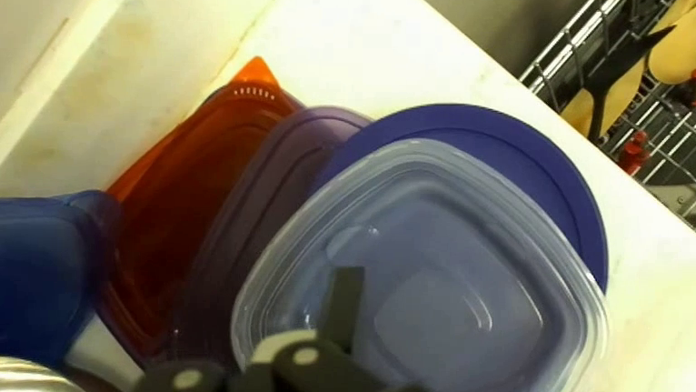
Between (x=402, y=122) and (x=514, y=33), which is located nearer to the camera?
(x=402, y=122)

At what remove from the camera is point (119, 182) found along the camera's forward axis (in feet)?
1.645

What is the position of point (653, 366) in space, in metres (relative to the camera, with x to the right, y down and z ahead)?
(0.179, 0.100, 0.369)

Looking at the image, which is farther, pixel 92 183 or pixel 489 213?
pixel 92 183

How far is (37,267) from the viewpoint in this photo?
44.7cm

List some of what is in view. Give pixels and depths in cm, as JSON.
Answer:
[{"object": "blue lid", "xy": [540, 170], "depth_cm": 39.3}]

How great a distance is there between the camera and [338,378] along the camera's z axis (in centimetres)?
10.9

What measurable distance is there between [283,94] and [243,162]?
0.177 ft

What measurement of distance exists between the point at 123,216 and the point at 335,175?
7.14 inches

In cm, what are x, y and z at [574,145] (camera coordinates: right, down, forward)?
(14.4, -3.3, 41.1)

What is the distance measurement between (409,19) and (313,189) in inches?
5.49

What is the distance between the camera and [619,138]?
79.1cm

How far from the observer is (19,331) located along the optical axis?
1.567 feet

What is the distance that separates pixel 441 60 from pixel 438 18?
29mm

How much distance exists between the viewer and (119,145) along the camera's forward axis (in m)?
0.478

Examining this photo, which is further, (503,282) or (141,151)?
(141,151)

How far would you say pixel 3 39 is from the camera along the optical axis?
38.0cm

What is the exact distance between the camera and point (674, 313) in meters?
0.373
